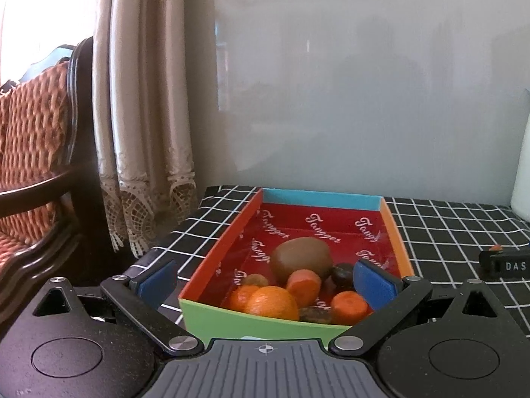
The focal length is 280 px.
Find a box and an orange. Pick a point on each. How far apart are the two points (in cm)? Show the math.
Box: pixel (357, 226), depth ≈ 35.9 cm
Orange: pixel (271, 301), depth ≈ 17.3 cm
Gap across the image ≈ 12.0 cm
Depth gap = 35.9 − 17.3 = 18.6 cm
Total distance = √(gap across the image² + depth gap²) = √(12.0² + 18.6²) = 22.1 cm
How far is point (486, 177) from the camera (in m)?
0.442
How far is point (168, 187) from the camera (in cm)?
58.6
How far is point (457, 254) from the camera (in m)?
0.299
